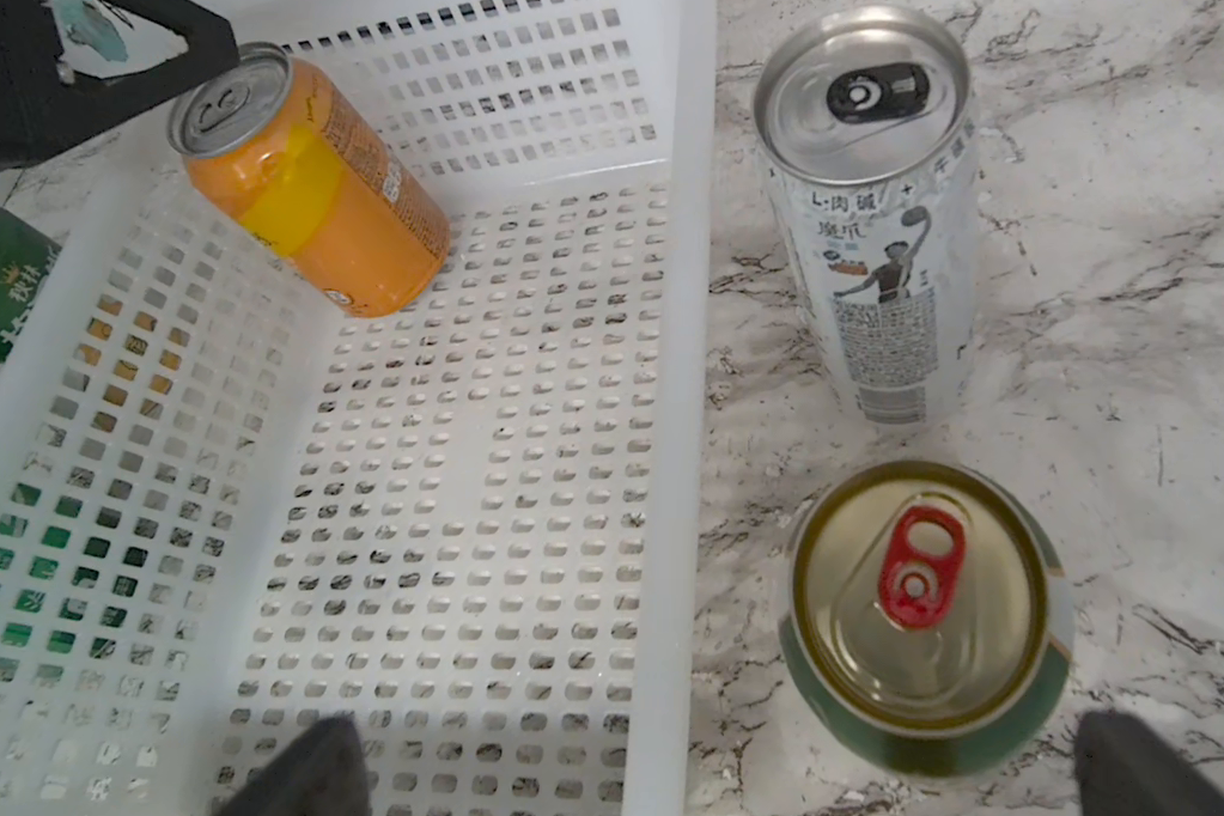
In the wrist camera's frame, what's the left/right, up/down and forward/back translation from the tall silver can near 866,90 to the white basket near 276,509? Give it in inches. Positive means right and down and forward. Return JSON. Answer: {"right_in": -9.0, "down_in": 5.2, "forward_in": 6.1}
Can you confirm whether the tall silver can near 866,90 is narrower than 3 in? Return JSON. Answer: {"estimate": true}
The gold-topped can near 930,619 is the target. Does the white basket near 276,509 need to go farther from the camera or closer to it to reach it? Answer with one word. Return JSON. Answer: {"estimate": "closer"}
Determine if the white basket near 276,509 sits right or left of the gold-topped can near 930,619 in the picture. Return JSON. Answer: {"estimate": "left"}
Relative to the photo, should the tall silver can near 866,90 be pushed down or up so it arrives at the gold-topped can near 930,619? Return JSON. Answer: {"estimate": "down"}
